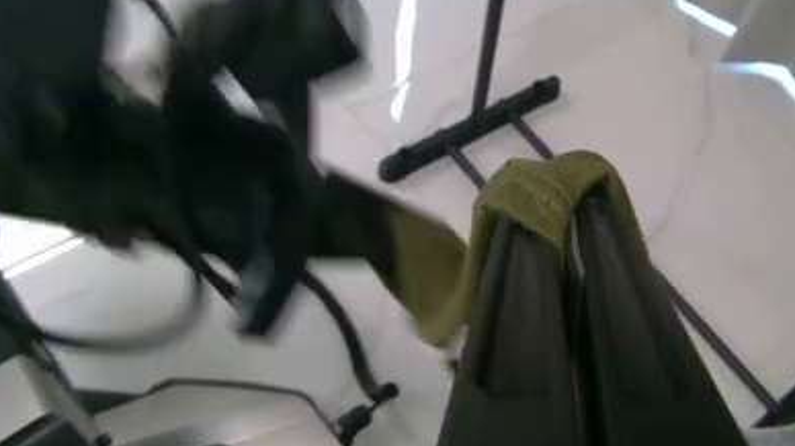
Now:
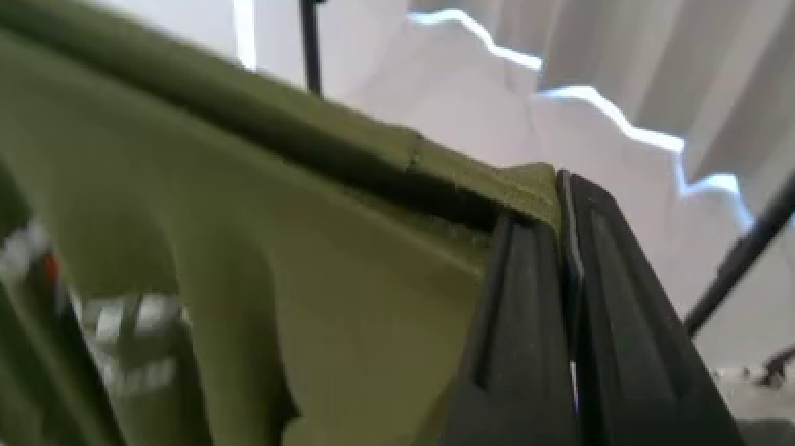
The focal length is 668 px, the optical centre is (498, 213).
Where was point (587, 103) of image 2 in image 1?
[777, 84]
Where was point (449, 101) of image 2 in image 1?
[624, 55]
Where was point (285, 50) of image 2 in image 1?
out of view
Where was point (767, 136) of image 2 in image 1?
out of view
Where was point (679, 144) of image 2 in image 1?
out of view
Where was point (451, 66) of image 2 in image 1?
[633, 17]
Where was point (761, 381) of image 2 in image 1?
out of view
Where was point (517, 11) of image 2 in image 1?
out of view
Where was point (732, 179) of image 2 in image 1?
out of view
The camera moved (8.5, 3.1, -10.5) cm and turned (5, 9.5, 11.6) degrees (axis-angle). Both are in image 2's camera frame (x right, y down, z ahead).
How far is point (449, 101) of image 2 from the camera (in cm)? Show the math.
Same point in image 1: (624, 55)
Lens distortion: small
Corrected for the turn = (624, 55) rotated by (-5, -9.5, -11.6) degrees = (484, 107)
Parallax in x = 484 − 449 = 35 px
Pixels from centre = 484 − 498 = -14 px
Depth = (focal length × move right − pixels from centre × move ahead) ÷ parallax = (668 × 8.5 − (-14) × (-10.5)) ÷ 35 = (5678 − 147) ÷ 35 = 5531 ÷ 35 = 158.0 cm
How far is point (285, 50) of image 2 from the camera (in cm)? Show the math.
Same point in image 1: out of view, so can't triangulate
Depth by eye ≈ 159.6 cm
